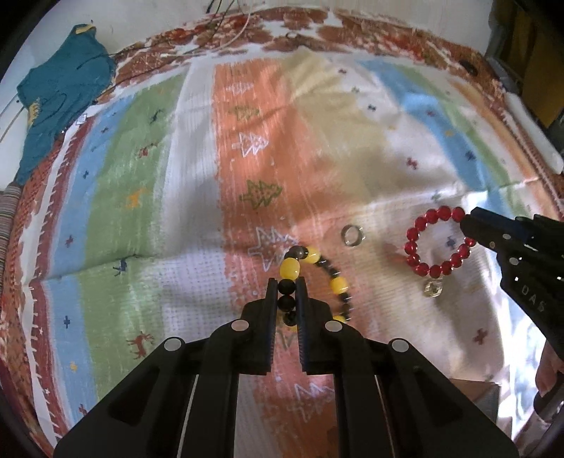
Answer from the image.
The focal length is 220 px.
**Which is more close to camera, the surface at (309, 335) or the surface at (162, 200)?**
the surface at (309, 335)

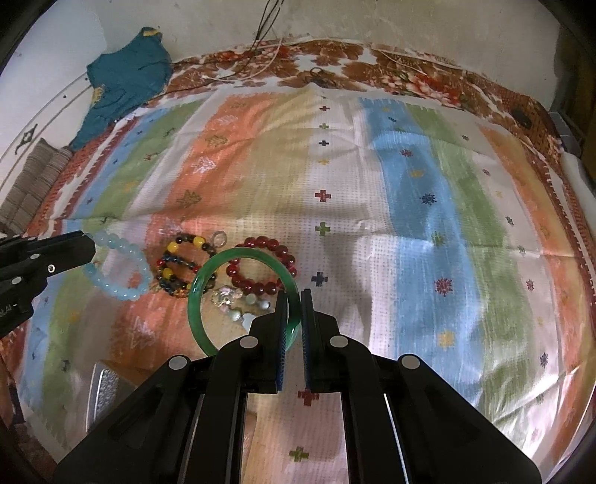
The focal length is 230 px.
**Which is more close to camera, the surface at (215, 198) or the surface at (211, 56)?**
the surface at (215, 198)

